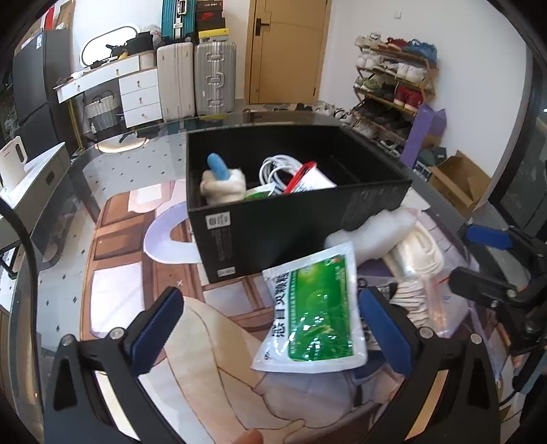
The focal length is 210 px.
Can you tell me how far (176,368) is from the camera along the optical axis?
0.344 feet

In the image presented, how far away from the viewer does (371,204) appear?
5.91 inches

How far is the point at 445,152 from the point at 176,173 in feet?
5.20

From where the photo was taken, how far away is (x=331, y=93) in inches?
79.60

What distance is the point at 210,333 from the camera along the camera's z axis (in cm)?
12.7

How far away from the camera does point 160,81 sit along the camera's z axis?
120.6 cm

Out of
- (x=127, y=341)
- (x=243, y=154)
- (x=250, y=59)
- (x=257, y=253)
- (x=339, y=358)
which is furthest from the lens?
(x=250, y=59)

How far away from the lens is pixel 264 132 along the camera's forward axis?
20.1cm

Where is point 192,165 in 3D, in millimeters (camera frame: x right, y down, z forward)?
(-68, -52, 164)

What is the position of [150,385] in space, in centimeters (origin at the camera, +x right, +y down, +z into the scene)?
(-8.1, 10.5, 9.1)

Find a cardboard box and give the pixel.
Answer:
[458,181]

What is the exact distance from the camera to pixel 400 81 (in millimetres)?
997

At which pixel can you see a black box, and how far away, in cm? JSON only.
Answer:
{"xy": [308, 212], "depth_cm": 13.1}

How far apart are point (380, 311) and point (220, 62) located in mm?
1869

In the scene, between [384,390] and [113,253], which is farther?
[113,253]

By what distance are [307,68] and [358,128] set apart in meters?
1.10

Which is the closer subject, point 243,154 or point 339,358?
point 339,358

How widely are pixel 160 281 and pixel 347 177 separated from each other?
220 mm

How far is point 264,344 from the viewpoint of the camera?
12.0cm
